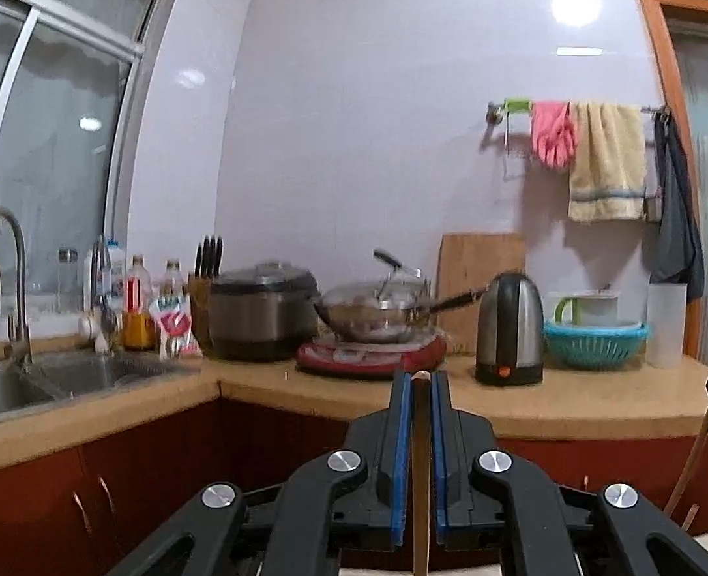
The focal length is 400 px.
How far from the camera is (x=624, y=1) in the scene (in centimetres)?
90.9

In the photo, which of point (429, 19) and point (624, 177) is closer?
point (624, 177)

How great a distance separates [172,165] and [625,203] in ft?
4.960

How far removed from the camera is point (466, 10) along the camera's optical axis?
1.159 meters

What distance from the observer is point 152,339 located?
1044 mm

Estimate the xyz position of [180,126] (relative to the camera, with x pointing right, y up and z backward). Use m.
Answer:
(-0.694, 0.609, -1.376)

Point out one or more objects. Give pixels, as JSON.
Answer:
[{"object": "chopstick", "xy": [419, 548]}]

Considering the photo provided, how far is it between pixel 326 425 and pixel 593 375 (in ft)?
1.946

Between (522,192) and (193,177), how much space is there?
3.981 feet

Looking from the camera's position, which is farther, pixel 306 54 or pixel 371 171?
pixel 306 54

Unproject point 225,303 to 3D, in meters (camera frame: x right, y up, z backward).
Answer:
(-0.323, -0.037, -0.976)

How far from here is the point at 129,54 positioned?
3.896ft

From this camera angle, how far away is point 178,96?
1.341 m

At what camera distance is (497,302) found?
738mm

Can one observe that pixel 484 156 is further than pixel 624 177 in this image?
Yes

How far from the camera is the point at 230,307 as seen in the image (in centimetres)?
97.2

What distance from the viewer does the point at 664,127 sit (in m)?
0.842

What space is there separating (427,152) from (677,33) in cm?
123.2
